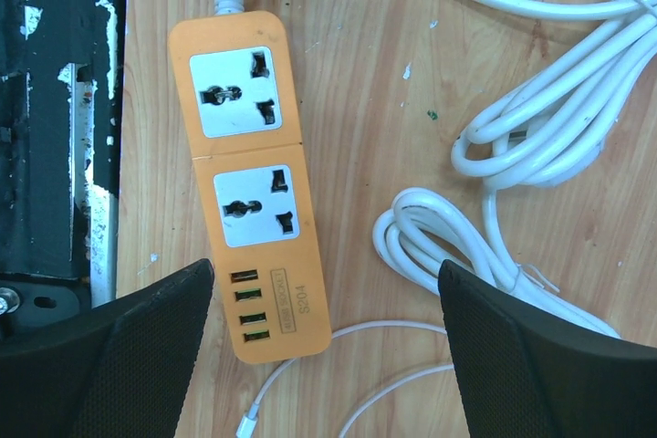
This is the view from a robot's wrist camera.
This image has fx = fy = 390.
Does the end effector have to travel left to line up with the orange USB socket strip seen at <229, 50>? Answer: yep
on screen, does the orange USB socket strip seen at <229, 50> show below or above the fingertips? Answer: In the picture, the orange USB socket strip seen at <229, 50> is above the fingertips.
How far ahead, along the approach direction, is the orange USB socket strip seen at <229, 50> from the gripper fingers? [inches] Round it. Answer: 3 in more.
